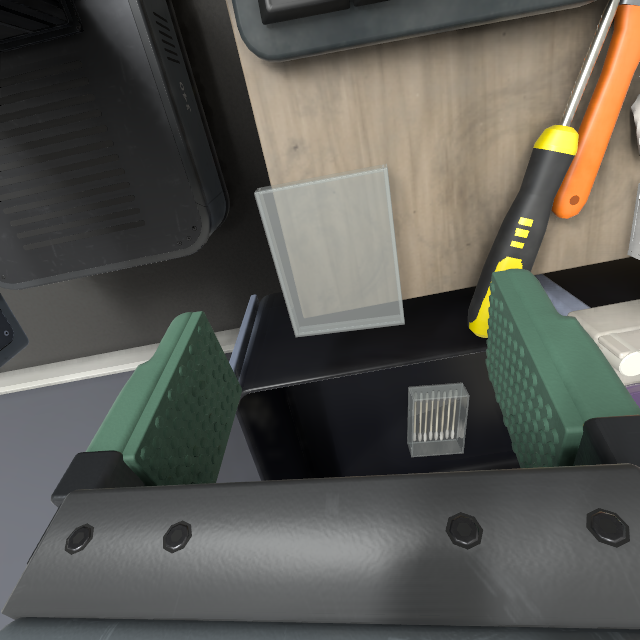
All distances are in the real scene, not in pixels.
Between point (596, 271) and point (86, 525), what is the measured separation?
1.186ft

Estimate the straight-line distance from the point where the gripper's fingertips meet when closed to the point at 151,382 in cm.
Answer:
6.0

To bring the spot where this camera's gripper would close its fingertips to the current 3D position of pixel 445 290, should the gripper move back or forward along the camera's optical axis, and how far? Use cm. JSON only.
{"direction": "forward", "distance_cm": 11.3}

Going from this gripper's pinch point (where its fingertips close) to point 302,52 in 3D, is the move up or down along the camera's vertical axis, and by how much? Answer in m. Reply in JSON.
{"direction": "up", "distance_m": 0.121}

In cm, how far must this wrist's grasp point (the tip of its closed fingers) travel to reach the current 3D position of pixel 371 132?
12.5

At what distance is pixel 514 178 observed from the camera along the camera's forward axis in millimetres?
215

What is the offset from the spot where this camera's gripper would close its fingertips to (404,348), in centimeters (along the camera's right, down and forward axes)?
(4.8, 1.3, 14.3)

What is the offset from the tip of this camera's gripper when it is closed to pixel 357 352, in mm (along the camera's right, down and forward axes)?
(17, 16, 151)

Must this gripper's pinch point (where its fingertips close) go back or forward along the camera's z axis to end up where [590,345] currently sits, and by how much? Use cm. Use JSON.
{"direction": "back", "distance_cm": 4.7}

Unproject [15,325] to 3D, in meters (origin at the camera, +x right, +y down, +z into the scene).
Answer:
(-0.223, 0.004, 0.298)

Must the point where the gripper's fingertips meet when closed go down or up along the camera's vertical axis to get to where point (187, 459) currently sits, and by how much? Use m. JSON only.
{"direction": "down", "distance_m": 0.031}

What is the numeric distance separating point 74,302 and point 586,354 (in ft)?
3.920

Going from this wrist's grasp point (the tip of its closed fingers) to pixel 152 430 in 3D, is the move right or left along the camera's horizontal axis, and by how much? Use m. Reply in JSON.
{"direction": "left", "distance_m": 0.048}

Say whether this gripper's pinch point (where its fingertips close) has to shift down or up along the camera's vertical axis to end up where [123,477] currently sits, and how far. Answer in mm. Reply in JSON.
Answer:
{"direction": "down", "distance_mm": 28}

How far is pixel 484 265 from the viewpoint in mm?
230

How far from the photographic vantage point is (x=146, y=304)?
106.2 centimetres

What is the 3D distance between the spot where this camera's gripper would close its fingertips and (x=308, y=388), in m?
0.343

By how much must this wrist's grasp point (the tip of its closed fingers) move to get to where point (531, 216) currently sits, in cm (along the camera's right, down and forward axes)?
(9.8, -5.9, 7.5)

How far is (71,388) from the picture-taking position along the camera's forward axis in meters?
1.016

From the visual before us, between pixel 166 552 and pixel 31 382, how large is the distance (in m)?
1.242
